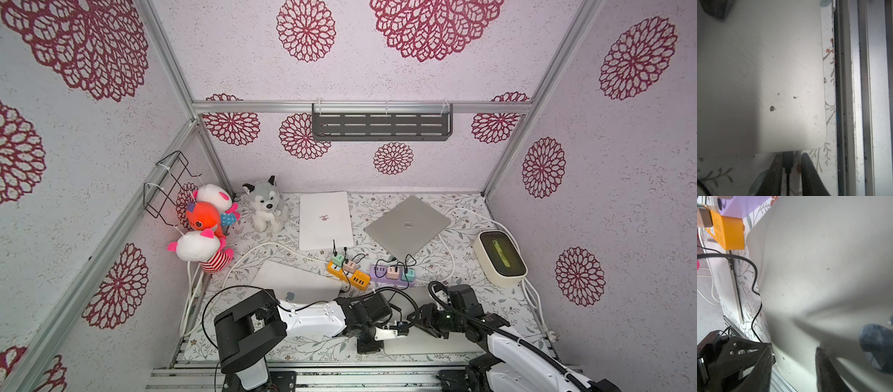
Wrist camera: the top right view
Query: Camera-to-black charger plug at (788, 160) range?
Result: Roughly 96 mm.
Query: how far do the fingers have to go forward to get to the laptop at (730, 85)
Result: Roughly 22 mm.
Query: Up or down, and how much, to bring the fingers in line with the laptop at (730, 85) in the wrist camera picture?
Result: 56 mm up.
